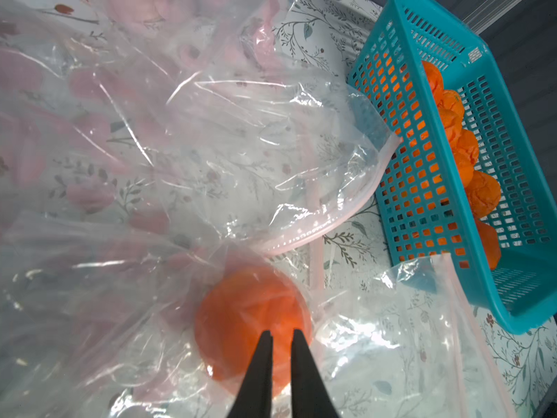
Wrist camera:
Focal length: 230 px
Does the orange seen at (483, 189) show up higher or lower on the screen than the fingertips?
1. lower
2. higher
2. higher
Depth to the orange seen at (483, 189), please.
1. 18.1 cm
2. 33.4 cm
2. 33.4 cm
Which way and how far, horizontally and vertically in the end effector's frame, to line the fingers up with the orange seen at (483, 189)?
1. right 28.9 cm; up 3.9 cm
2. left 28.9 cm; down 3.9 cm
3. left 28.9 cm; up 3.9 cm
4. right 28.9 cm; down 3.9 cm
4. right 28.9 cm; down 3.9 cm
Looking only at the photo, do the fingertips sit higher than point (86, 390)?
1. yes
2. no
1. yes
